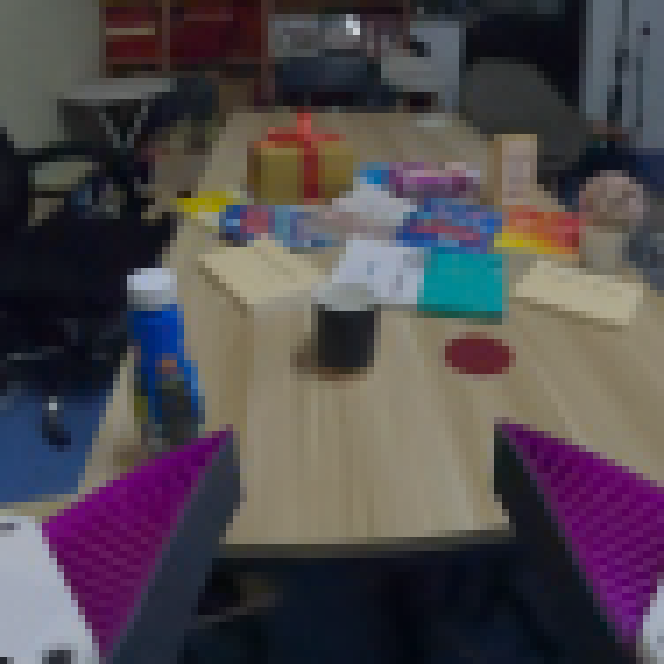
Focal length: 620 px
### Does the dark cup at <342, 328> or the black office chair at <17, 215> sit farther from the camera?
The black office chair

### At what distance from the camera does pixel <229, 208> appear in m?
Around 1.22 m

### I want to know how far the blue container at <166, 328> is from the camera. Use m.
Around 0.54 m

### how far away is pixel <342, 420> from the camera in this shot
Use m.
Around 0.71 m

